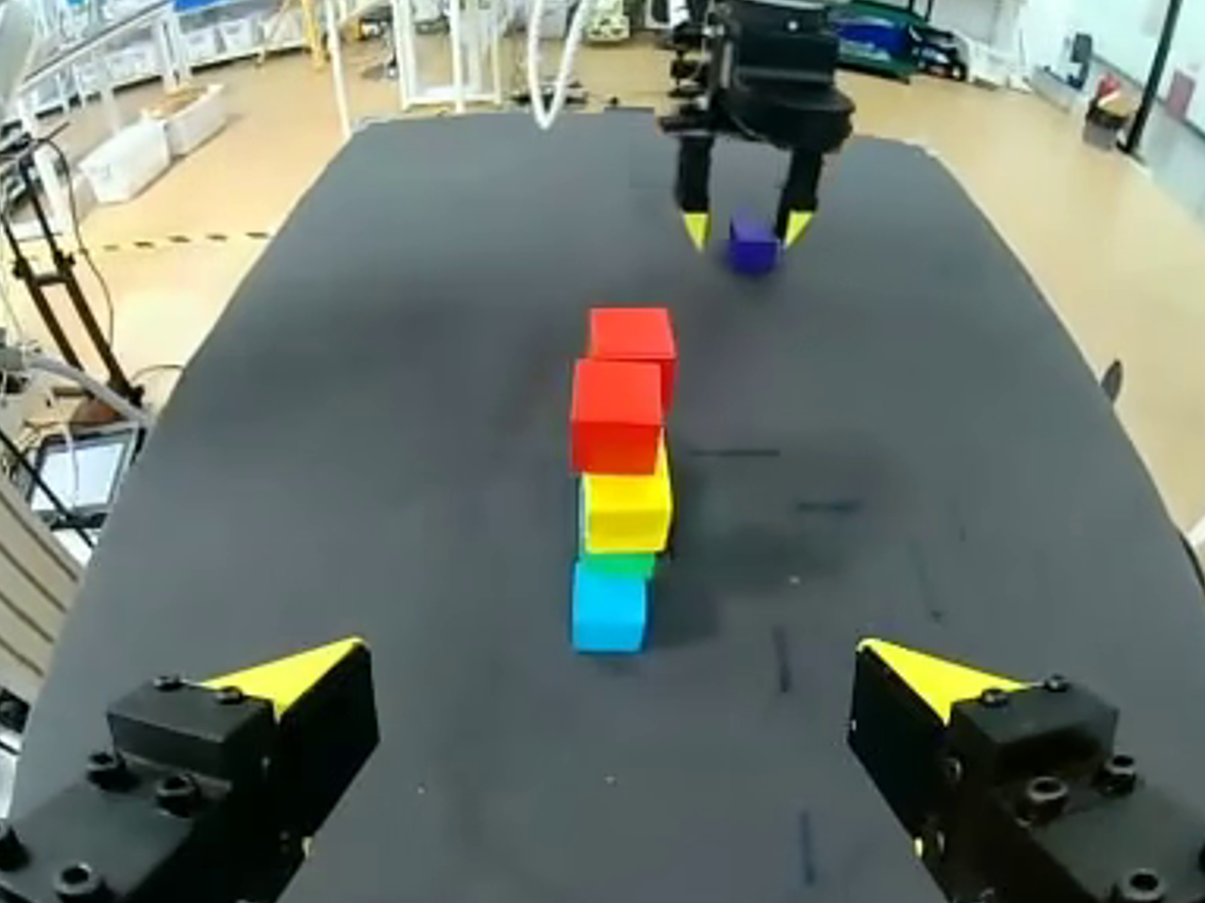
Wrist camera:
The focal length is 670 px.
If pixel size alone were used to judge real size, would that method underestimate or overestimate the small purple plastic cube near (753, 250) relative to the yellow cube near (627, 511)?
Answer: underestimate
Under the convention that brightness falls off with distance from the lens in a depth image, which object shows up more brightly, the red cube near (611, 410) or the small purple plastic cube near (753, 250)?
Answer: the red cube
